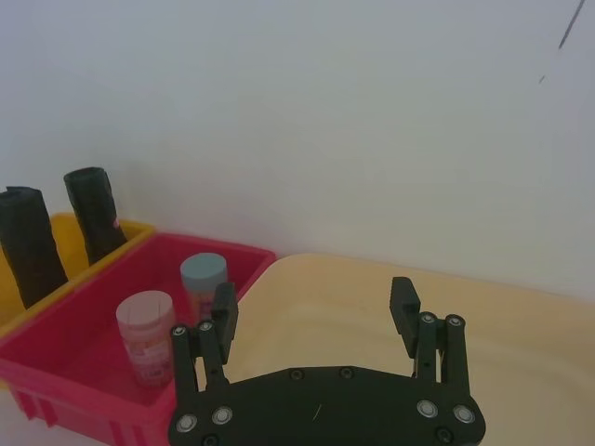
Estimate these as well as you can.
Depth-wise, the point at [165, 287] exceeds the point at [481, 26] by 19.6 cm.
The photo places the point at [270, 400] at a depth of 10.8 cm.
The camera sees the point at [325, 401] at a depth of 10.7 cm.
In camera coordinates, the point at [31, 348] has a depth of 33.3 cm.
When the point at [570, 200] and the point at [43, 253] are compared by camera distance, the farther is the point at [43, 253].
